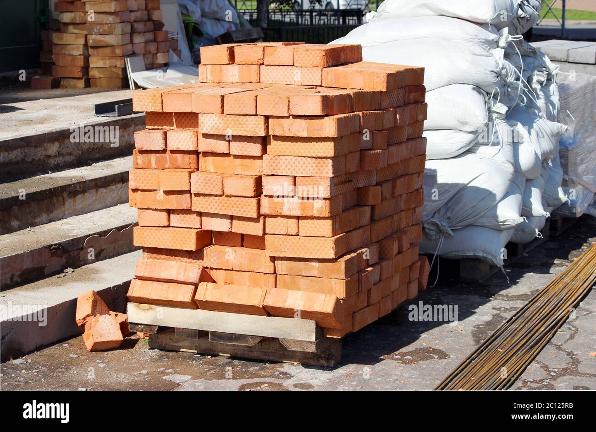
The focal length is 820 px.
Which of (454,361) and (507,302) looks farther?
(507,302)

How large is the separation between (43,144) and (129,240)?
1.24 m

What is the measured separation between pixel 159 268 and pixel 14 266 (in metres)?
1.21

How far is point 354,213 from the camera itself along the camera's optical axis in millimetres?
5465

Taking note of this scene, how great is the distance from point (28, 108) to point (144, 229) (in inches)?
152

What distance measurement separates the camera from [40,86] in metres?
10.4

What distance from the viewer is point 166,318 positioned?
5648 millimetres

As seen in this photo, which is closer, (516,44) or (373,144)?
(373,144)

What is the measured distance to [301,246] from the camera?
208 inches

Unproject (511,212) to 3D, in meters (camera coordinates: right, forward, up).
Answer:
(1.86, 7.16, 0.03)

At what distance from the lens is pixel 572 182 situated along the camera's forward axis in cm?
891

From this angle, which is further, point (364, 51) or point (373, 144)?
point (364, 51)

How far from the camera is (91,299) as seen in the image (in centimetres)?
585

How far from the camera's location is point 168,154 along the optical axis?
5.57 metres

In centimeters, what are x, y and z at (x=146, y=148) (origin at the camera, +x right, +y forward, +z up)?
(-104, 561, 46)

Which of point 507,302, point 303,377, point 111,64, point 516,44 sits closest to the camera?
point 303,377

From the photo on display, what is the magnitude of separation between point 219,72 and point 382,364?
2.40m

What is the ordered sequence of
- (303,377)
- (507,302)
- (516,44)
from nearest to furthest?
(303,377)
(507,302)
(516,44)

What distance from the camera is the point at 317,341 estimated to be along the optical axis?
5.32 m

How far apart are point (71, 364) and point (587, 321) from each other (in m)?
3.94

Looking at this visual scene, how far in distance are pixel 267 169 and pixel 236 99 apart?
49cm

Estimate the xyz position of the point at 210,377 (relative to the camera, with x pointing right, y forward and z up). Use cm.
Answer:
(-57, 537, -106)

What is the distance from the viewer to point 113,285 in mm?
6297
